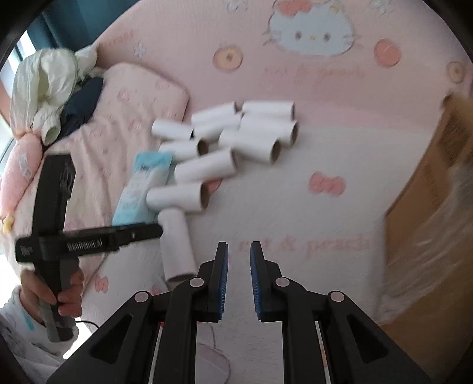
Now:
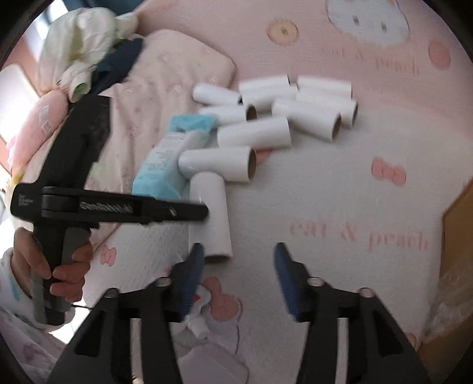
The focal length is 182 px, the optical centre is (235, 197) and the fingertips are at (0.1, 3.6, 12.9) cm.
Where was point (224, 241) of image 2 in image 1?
[189, 263]
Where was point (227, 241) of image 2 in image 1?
[191, 262]
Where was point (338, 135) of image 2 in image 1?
[279, 157]
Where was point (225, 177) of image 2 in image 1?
[184, 209]
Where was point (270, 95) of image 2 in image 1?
[218, 125]
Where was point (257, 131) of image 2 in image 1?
[206, 166]
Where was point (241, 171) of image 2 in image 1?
[196, 204]
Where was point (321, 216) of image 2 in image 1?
[265, 232]
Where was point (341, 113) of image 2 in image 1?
[280, 137]
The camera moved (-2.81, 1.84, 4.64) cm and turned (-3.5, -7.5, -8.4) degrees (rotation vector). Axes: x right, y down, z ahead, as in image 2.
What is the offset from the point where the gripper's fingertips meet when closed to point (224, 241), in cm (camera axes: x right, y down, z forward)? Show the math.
Match in image 1: (189, 263)
Lens distortion: too large to triangulate
Depth by eye ~ 17.1 cm
Right of the camera = (x - centre x) * depth / focal length = (224 - 235) * 17.1 / 182 = -1.0 cm
Down from the camera = (y - centre y) * depth / focal length = (241 - 197) * 17.1 / 182 = 4.1 cm
Offset = (right, down, depth) - fingertips = (-1.0, 4.1, 17.1) - (0.1, 3.6, 12.9) = (-1.1, 0.5, 4.2) cm
Is that point where the fingertips would close? no
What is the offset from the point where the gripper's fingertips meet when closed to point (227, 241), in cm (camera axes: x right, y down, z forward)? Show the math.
Match in image 1: (191, 262)
Lens distortion: too large to triangulate
Depth by eye ~ 17.4 cm
Right of the camera = (x - centre x) * depth / focal length = (227 - 235) * 17.4 / 182 = -0.8 cm
Down from the camera = (y - centre y) * depth / focal length = (241 - 197) * 17.4 / 182 = 4.2 cm
Offset = (right, down, depth) - fingertips = (-0.8, 4.2, 17.4) - (0.1, 3.6, 12.9) = (-0.9, 0.6, 4.5) cm
Is that point where the fingertips would close? no
